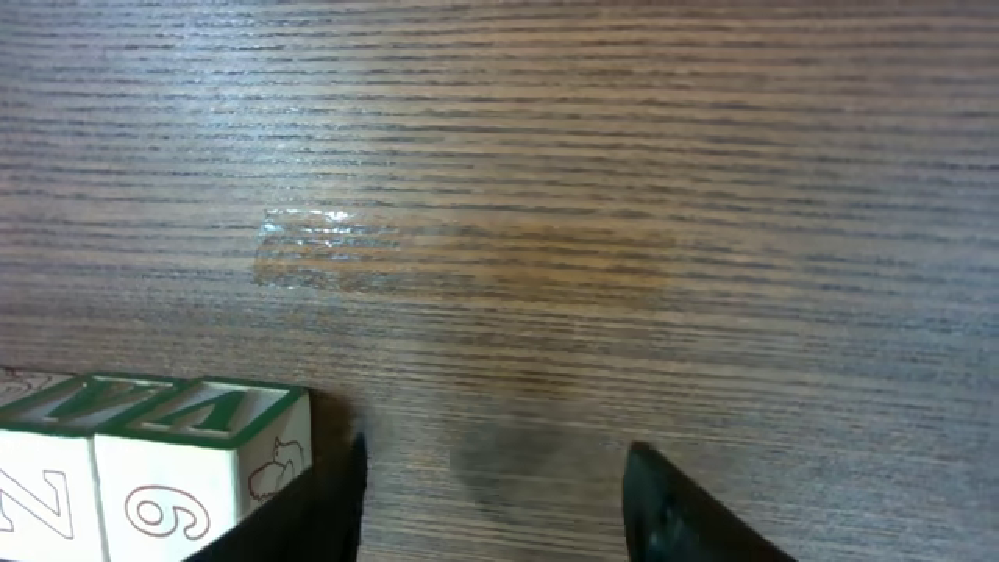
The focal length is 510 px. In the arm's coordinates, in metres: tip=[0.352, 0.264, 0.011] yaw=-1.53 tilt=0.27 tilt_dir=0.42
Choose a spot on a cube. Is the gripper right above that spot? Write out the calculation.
Cube: pixel (203, 455)
Spot straight below the gripper: (503, 418)
Offset right in the image ≈ -0.052 m
Offset up in the image ≈ 0.003 m
Image right, in the arm's axes = (cos(yaw), sin(yaw)) = (cos(-1.53), sin(-1.53)) = (0.041, -0.999)
Image up, in the arm's axes = (-sin(yaw), cos(yaw)) = (0.999, 0.041)
Move = offset right * image right + offset up * image up = -0.052 * (0.041, -0.999) + 0.003 * (0.999, 0.041) = (0.001, 0.052) m
New position = tip + move = (0.352, 0.264) + (0.001, 0.052) = (0.353, 0.316) m
Distance to move = sqrt(0.001^2 + 0.052^2) = 0.052 m
Lined up (within 0.02 m)? 0.052 >= 0.02, so no
